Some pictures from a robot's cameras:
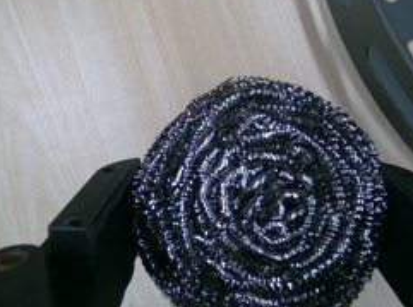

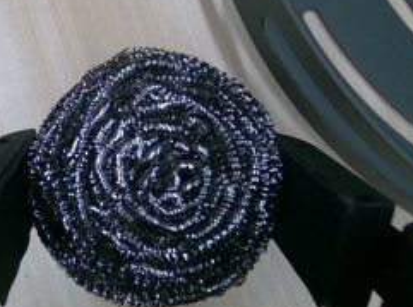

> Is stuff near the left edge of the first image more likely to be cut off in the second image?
Yes.
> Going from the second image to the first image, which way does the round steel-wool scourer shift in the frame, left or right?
Right.
